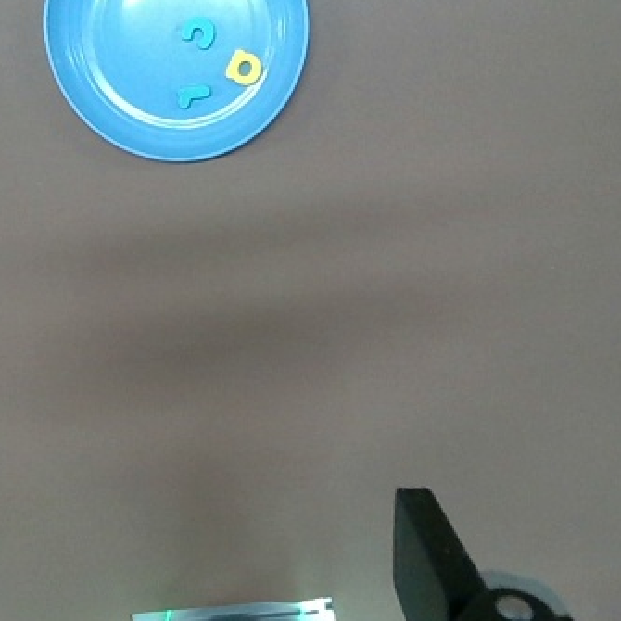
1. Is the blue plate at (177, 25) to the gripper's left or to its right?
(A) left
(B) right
A
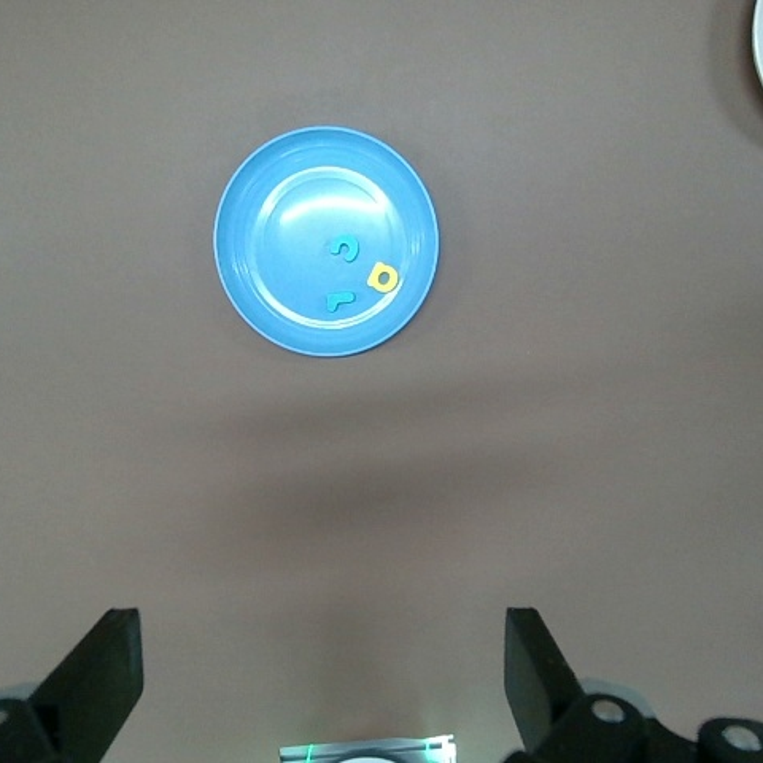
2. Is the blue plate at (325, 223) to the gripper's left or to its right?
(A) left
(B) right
A
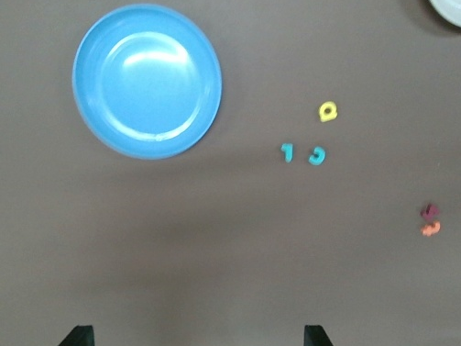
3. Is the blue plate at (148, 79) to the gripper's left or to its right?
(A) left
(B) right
A
